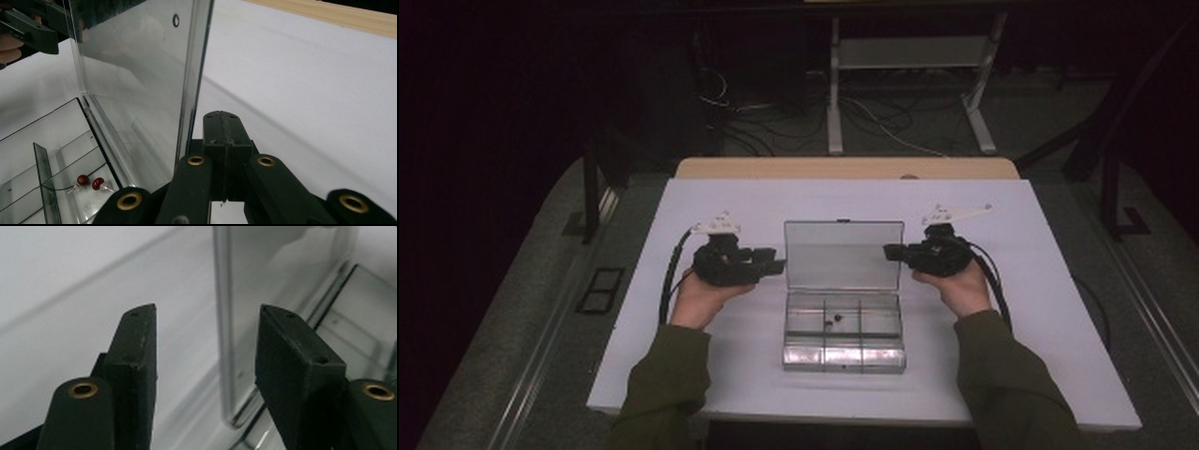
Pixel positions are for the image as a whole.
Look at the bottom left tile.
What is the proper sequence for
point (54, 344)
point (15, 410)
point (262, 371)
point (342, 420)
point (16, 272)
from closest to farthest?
point (342, 420) < point (262, 371) < point (15, 410) < point (54, 344) < point (16, 272)

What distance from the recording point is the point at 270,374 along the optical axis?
3.74 inches

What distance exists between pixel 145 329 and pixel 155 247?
20.1cm

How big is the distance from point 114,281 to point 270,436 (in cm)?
14.2

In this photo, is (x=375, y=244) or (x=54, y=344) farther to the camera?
(x=375, y=244)

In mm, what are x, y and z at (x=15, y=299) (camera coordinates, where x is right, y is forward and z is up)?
(-113, 207, 24)

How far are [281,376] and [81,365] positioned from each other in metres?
0.138

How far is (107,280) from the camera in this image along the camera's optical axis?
239 millimetres

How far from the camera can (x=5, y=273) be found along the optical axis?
8.52 inches

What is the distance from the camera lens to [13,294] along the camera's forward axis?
209mm

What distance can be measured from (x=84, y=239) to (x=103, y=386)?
0.215 m

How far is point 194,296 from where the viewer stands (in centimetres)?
25.6

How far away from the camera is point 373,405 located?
6.9cm

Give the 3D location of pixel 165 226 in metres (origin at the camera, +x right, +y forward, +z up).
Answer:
(-0.029, 0.297, 0.097)

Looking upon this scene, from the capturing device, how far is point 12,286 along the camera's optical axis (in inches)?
8.34

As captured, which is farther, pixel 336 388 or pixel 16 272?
pixel 16 272

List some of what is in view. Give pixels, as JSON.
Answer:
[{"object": "upright lid", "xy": [282, 263]}]

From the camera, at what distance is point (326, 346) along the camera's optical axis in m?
0.082
